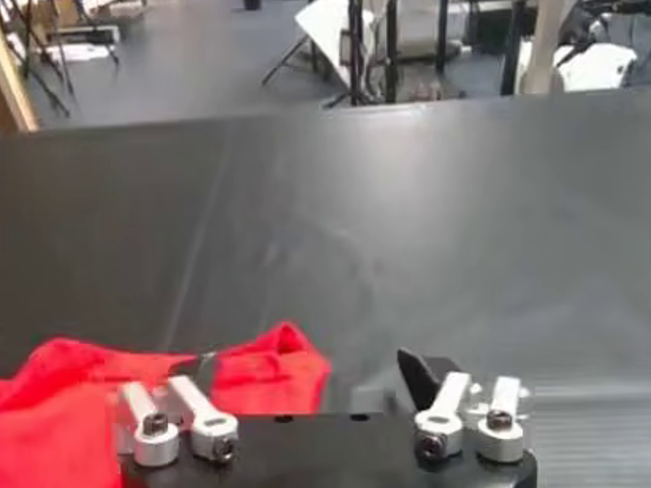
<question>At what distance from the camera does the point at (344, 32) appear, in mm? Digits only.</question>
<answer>3081</answer>
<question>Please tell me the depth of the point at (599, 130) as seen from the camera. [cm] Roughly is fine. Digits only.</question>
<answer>46</answer>
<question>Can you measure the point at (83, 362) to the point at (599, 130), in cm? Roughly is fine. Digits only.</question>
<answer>44</answer>
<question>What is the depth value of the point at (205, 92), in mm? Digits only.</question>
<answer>3266</answer>
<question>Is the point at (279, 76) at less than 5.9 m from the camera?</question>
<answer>yes</answer>
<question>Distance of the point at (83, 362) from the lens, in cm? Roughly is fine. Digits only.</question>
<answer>24</answer>
